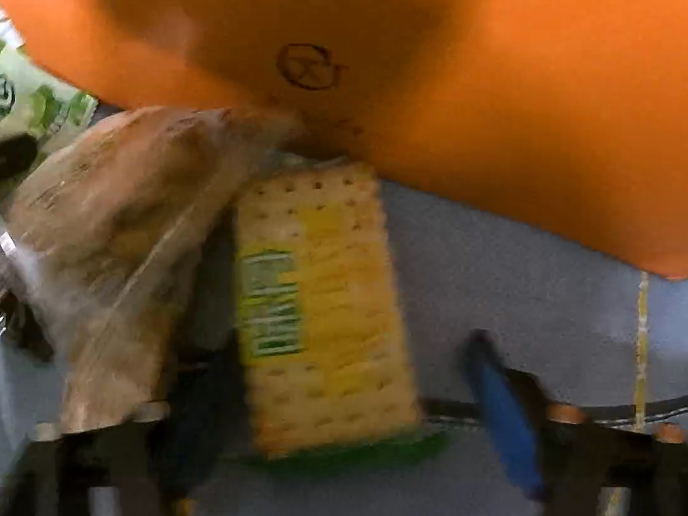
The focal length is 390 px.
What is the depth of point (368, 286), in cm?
11.3
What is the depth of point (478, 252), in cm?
14.0
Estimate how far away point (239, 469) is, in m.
0.110
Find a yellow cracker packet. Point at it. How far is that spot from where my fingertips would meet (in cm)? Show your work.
Where the fingertips would meet: pixel (364, 344), depth ≈ 12.9 cm
Yellow cracker packet: pixel (322, 306), depth ≈ 11.0 cm
Ahead = object depth - fingertip depth = 11.0 - 12.9 = -1.9 cm
Right of the fingertips ≈ -1.2 cm
Down from the fingertips ≈ -1.7 cm
Straight-line distance = sqrt(ahead^2 + right^2 + down^2) = sqrt((-1.9)^2 + (-1.2)^2 + (-1.7)^2) = 2.8 cm
